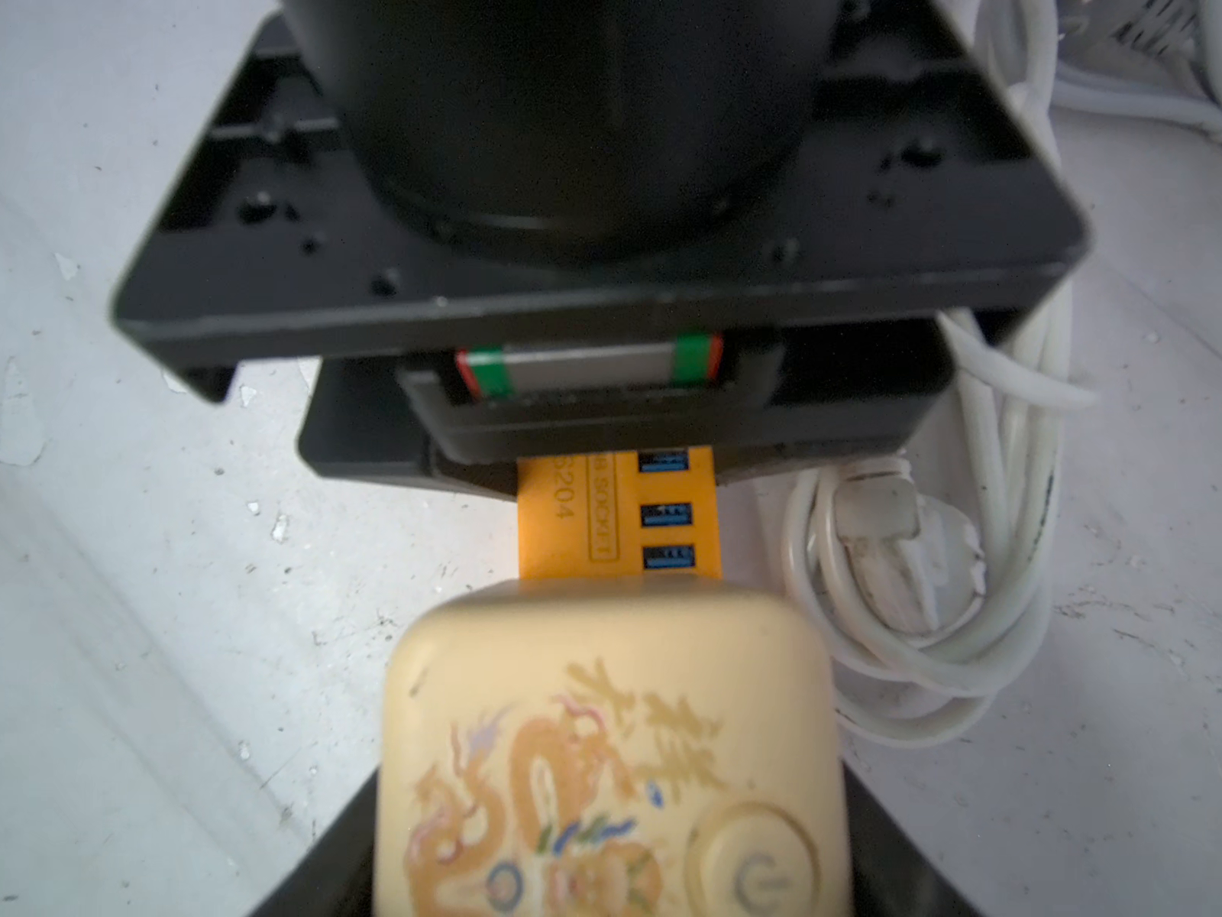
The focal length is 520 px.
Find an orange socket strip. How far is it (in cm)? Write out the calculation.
Pixel: (608, 517)
Edge pixels: (517, 519), (716, 512)
Span in pixels = sqrt((716 - 517)^2 + (519 - 512)^2) = 199 px
Physical span: about 4.2 cm
Distance from the camera = focal length * physical span / span in pixels = 520 * 4.2 / 199 = 11.0 cm
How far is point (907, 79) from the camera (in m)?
0.061
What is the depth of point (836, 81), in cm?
6.1
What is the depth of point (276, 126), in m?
0.065
